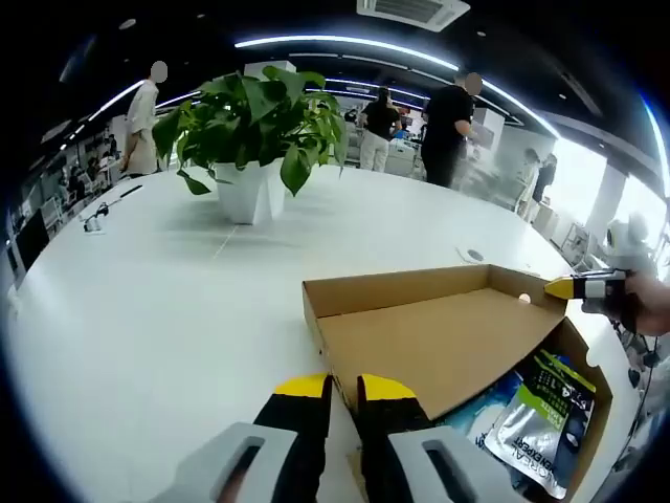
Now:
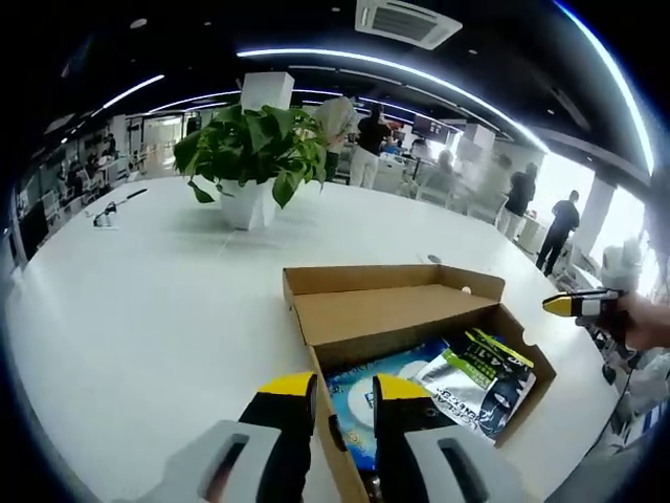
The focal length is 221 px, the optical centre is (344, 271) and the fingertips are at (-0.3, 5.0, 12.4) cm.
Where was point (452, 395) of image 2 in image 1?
[530, 446]
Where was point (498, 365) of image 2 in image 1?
[568, 396]
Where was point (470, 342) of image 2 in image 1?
[540, 369]
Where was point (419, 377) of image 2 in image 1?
[494, 430]
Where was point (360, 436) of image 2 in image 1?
out of view
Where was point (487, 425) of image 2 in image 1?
[560, 474]
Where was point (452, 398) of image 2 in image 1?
[530, 450]
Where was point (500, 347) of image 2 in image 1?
[567, 371]
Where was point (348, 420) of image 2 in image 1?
out of view
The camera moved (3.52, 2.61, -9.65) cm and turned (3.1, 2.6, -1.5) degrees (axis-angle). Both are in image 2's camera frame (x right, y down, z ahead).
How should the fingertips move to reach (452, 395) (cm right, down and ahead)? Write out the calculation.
Same point in image 1: (530, 446)
Lens distortion: too large to triangulate
Estimated depth ≈ 18.1 cm
Right of the camera ≈ 11.1 cm
Down from the camera ≈ 12.7 cm
From the fingertips = (right, down, depth) − fingertips = (11.1, 12.7, 18.1) − (-0.3, 5.0, 12.4) = (11.4, 7.7, 5.7) cm
Between the fingers? no
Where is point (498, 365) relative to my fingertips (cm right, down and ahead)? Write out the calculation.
Same point in image 1: (568, 396)
Lens distortion: too large to triangulate
Estimated depth ≈ 20.7 cm
Right of the camera ≈ 19.2 cm
Down from the camera ≈ 11.7 cm
From the fingertips = (right, down, depth) − fingertips = (19.2, 11.7, 20.7) − (-0.3, 5.0, 12.4) = (19.5, 6.7, 8.3) cm
Between the fingers? no
